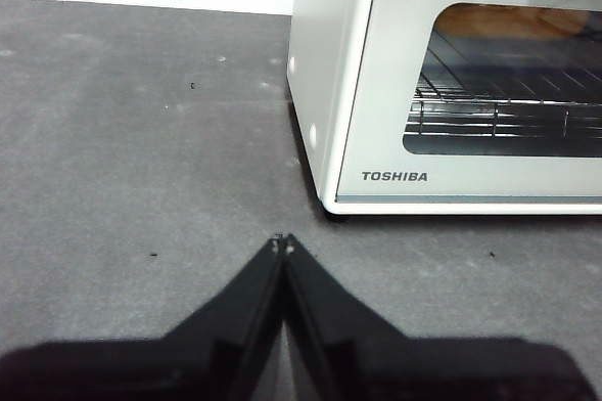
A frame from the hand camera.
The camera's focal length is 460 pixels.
Question: Depth of the oven @ 421,48 from the viewer?
Answer: ~23.3cm

Question: Must the jaws be moved left so they line up with the oven @ 421,48? Return a boolean.
Answer: false

Question: Quick one: in the hand's frame, is the oven @ 421,48 up or down from the tool line, and how far?
Answer: 4.0cm up

